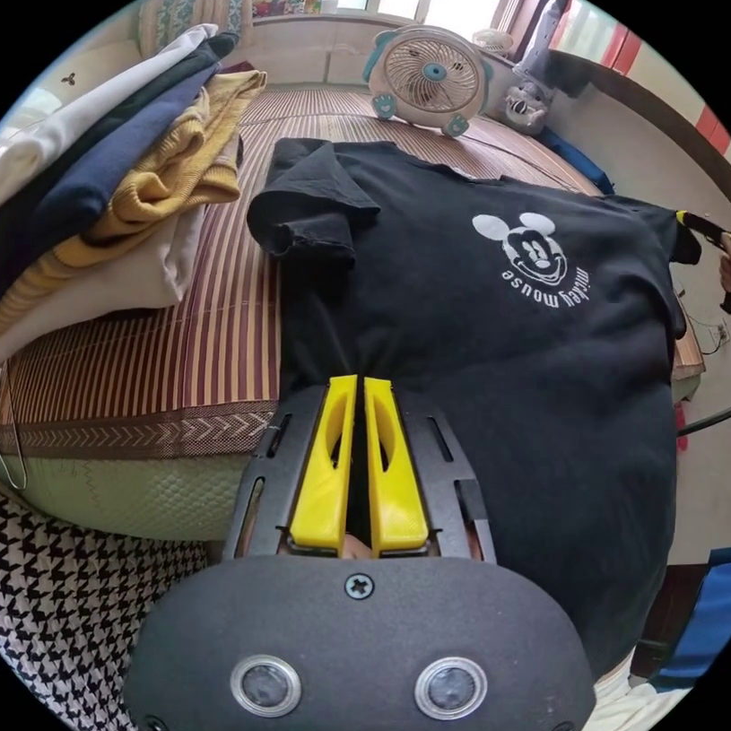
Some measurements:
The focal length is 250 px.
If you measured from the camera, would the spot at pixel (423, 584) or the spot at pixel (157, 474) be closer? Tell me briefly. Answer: the spot at pixel (423, 584)
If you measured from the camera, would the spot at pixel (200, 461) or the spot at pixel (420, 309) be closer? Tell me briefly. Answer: the spot at pixel (200, 461)
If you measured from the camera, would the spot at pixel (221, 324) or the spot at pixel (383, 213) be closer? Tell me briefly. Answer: the spot at pixel (221, 324)
